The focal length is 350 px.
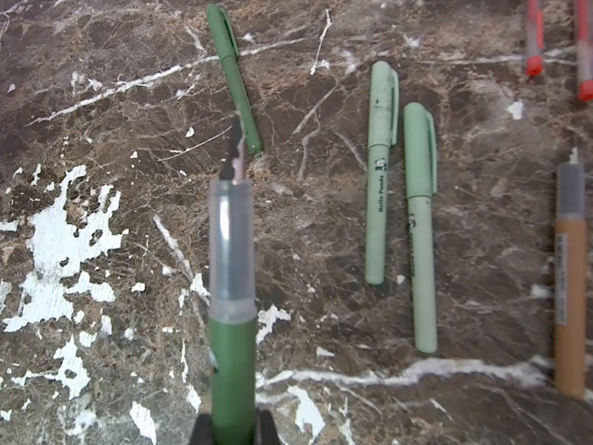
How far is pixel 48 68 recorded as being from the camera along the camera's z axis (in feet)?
1.024

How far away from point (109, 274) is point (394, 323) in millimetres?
200

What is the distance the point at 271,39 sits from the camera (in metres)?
0.277

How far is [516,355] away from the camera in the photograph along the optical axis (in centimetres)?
20.6

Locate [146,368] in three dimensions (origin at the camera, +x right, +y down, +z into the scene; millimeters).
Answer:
(-103, 94, 226)

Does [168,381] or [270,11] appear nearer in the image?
[168,381]

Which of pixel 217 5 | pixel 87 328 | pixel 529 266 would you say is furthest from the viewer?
pixel 217 5

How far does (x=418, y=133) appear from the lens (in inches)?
8.98

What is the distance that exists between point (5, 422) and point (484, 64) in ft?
1.344

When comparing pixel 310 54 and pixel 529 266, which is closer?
pixel 529 266

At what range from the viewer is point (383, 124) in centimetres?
23.2

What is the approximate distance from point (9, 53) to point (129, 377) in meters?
0.359

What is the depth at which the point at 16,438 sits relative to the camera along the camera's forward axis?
22.5cm

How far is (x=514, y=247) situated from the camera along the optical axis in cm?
21.8

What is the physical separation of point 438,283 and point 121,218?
224 millimetres

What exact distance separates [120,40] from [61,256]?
0.653 feet

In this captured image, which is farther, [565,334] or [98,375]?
[98,375]

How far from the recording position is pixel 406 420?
0.204 m

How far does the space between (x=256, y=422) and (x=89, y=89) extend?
325 millimetres

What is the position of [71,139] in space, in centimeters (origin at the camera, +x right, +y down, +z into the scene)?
(-20.7, -7.2, 28.4)

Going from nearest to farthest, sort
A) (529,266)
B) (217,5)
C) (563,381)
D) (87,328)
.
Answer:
(563,381) → (529,266) → (87,328) → (217,5)

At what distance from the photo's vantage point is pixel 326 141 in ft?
0.816

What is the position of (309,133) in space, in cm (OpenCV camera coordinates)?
(0.7, -5.9, 25.2)
